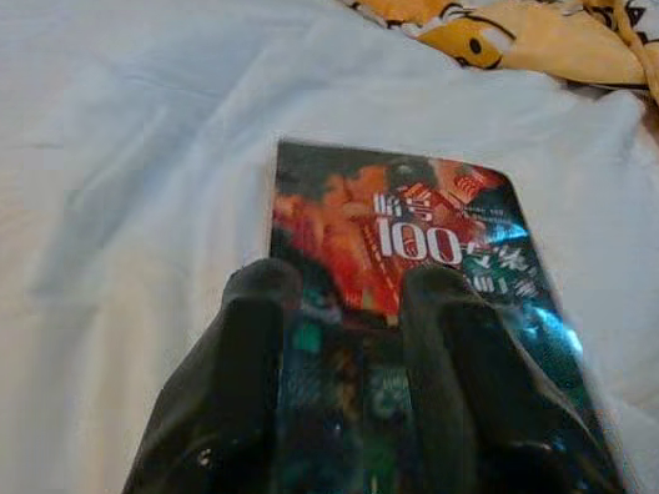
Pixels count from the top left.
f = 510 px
Which is closer to where the photo was taken from, the spot at <65, 467> or the cover seen at <403, 243>?
=> spot at <65, 467>
The spot at <498, 248> is how far from the camera? Give it in meters. Number only.
=> 0.272
Is it the case that the spot at <427, 9> lies farther from the camera than the spot at <323, 394>? True or false?
=> True.
Along the viewing direction, how far away is the spot at <327, 1>? Give it in meters. Number only.
=> 0.522
